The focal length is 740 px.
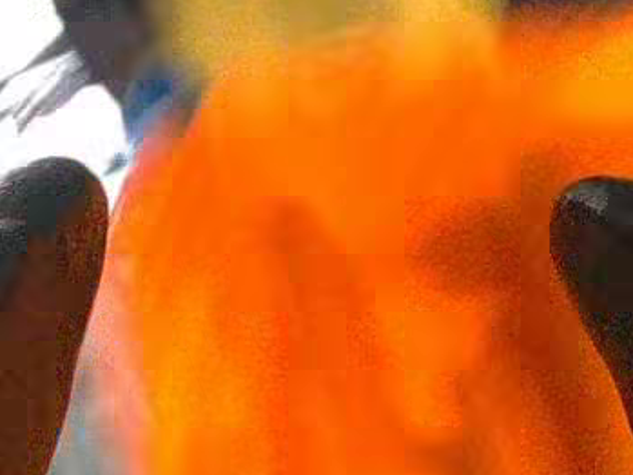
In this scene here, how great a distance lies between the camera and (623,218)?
0.087m

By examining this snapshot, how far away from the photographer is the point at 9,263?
0.231 feet

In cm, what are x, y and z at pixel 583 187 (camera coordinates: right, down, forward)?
(3.6, -0.7, 10.0)

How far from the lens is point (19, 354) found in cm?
7.1

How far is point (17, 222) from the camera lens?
0.078 m

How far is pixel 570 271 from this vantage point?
0.104m

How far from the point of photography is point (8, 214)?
8.0 centimetres

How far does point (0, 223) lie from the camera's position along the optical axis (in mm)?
78

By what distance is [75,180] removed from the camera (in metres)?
0.094

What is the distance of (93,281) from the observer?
10.3 centimetres
